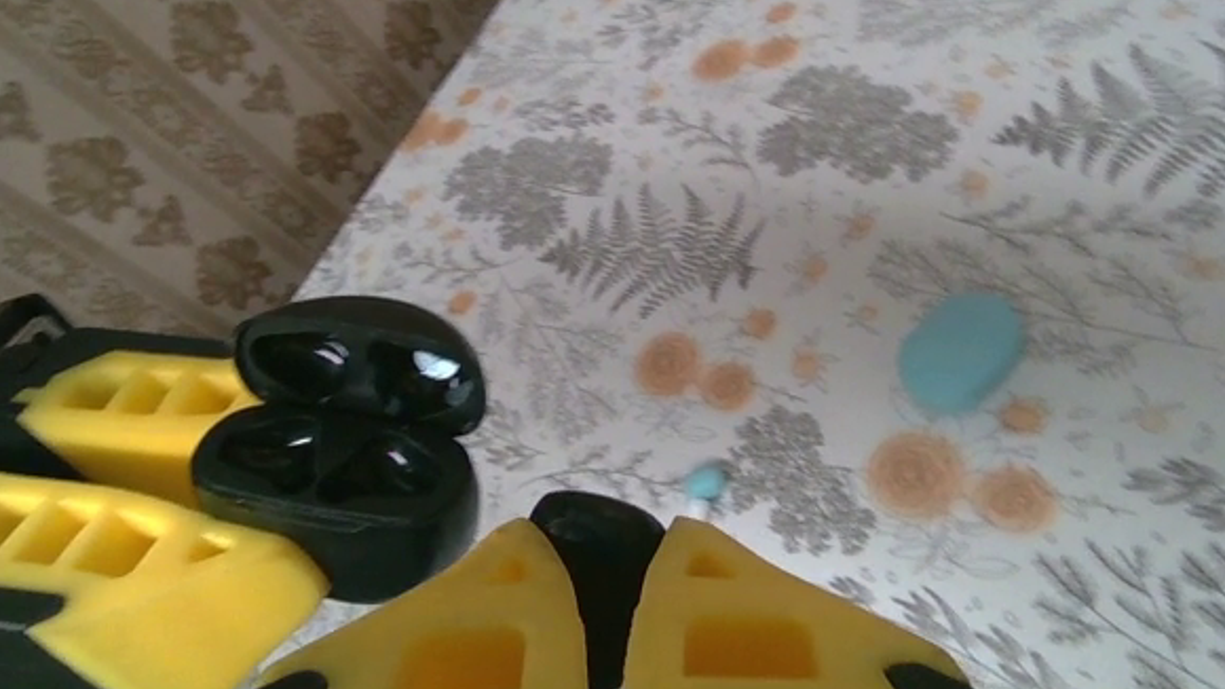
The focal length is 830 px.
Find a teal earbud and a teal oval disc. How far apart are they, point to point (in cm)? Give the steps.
Teal earbud: at (704, 482), depth ≈ 41.2 cm
Teal oval disc: at (962, 349), depth ≈ 37.1 cm
Offset in the image plane ≈ 13.2 cm
Depth offset = 41.2 - 37.1 = 4.1 cm
Straight-line distance = sqrt(offset in the image plane^2 + depth offset^2) = sqrt(13.2^2 + 4.1^2) = 13.8 cm
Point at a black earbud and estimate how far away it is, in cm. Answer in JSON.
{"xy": [598, 539], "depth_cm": 8.7}
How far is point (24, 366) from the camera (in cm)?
16.5
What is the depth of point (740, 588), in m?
0.075
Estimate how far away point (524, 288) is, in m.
0.560
